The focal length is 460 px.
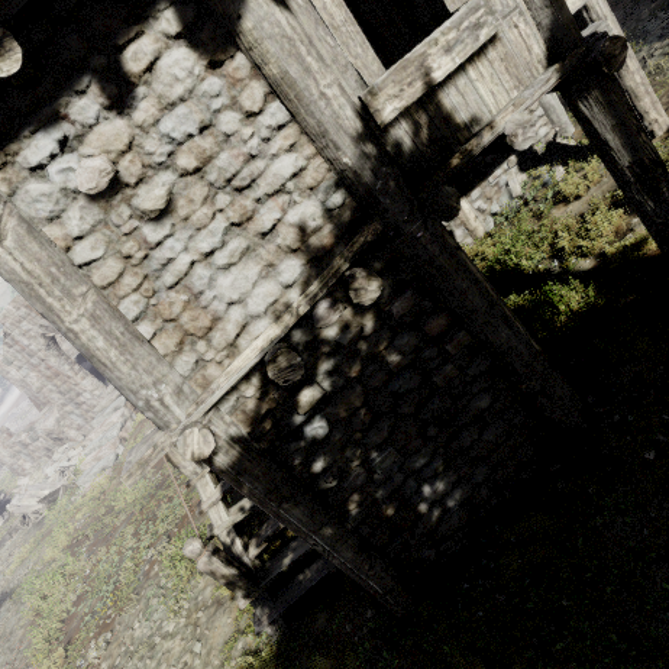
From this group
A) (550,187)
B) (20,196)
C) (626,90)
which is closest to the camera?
(20,196)

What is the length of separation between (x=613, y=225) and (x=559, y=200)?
5.56ft

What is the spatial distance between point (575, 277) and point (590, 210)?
123cm

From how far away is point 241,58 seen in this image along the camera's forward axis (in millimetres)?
3659

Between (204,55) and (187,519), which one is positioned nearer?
(204,55)

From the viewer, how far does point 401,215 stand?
4.04 m

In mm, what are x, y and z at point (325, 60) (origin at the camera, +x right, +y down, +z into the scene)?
(-76, -2236, 3814)

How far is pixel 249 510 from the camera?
7.74 metres

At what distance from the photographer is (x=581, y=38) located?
4.22 meters

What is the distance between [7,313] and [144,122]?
75.0 feet

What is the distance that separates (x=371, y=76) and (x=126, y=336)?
9.86 feet

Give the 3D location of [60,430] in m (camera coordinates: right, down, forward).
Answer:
(-14.76, 5.20, 25.14)

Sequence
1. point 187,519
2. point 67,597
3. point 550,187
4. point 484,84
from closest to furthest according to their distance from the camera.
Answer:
point 484,84 → point 550,187 → point 187,519 → point 67,597

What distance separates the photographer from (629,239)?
6.19 meters

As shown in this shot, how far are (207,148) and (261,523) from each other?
7689 mm

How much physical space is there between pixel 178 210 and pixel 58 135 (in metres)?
0.98

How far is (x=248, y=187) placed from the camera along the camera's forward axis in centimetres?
389

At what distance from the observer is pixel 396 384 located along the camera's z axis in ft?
14.9

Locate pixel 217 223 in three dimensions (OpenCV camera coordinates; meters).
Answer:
(-0.97, -0.92, 3.91)

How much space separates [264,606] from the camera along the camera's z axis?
23.1ft

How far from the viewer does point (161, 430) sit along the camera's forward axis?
427cm

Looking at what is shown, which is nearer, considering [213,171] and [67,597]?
[213,171]

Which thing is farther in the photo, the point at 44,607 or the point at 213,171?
the point at 44,607
